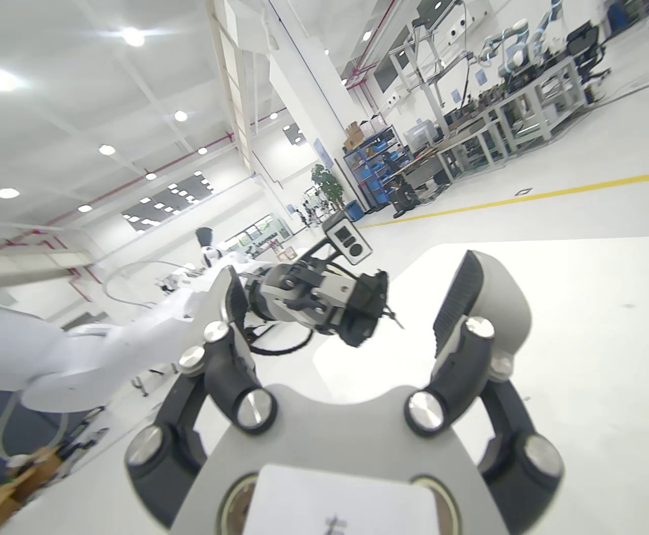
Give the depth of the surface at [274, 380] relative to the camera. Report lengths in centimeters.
192.6 centimeters
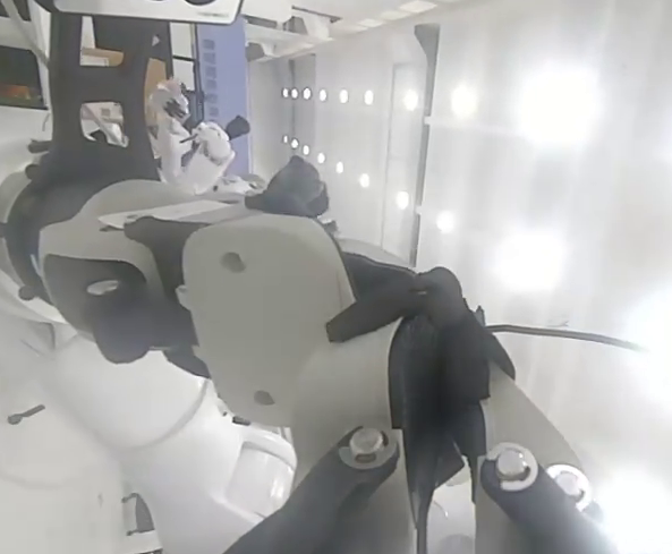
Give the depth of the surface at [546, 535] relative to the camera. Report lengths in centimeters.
6.7 centimeters
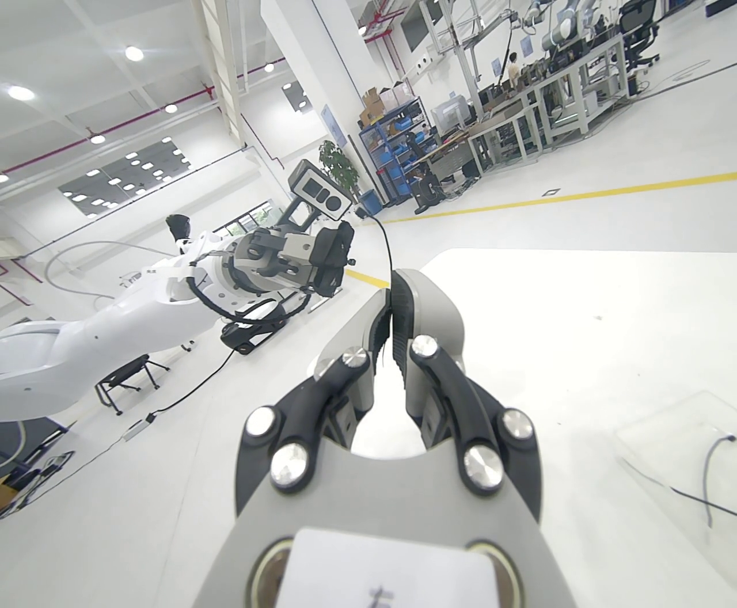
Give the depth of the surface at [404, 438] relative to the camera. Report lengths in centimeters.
38.4 centimeters
